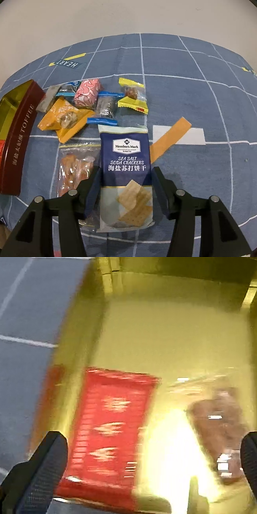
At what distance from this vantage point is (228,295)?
267mm

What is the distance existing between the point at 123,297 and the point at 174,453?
161 mm

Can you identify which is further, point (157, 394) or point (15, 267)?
point (15, 267)

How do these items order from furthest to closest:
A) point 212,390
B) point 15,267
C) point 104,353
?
point 15,267
point 104,353
point 212,390

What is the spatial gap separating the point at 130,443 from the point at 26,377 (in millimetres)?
115

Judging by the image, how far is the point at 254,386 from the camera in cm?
22.6

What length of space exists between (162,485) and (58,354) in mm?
122

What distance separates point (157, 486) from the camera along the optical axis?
0.656ft

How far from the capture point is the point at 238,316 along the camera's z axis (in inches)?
10.08

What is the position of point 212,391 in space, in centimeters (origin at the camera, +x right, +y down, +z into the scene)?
(7.0, 0.5, 22.8)

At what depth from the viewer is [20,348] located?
0.258 m

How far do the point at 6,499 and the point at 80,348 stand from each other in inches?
6.92

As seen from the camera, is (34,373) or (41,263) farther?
(41,263)

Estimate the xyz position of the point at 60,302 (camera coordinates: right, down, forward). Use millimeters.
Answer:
(-72, -85, 280)

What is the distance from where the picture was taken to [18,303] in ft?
0.933

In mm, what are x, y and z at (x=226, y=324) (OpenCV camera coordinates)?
(94, -58, 253)

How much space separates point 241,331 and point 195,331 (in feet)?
0.153

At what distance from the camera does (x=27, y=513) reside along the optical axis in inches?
2.85

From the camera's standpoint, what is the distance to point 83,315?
0.235 metres

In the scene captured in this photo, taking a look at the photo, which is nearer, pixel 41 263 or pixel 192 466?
pixel 192 466

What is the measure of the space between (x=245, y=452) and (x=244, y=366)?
152mm

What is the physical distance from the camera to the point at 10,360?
0.830ft

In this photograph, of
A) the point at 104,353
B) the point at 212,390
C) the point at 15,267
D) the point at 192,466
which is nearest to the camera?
the point at 192,466
